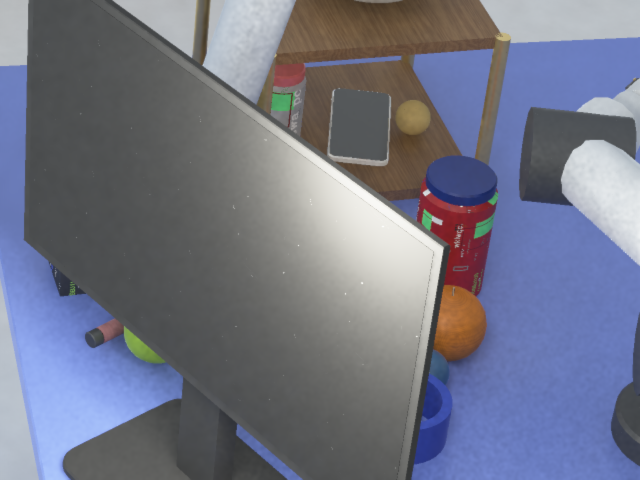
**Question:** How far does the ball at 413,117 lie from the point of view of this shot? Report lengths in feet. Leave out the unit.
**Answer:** 8.6

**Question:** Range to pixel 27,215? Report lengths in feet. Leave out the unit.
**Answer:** 7.2

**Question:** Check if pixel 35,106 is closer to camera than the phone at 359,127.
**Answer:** yes

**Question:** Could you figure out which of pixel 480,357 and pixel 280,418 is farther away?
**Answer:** pixel 480,357

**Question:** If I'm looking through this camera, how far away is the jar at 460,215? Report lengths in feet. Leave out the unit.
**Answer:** 7.7

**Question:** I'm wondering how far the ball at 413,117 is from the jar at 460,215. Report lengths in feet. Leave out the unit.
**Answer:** 1.0

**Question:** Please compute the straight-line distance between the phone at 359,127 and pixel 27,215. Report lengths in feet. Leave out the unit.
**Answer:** 1.9

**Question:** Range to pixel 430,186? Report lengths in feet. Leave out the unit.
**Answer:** 7.7

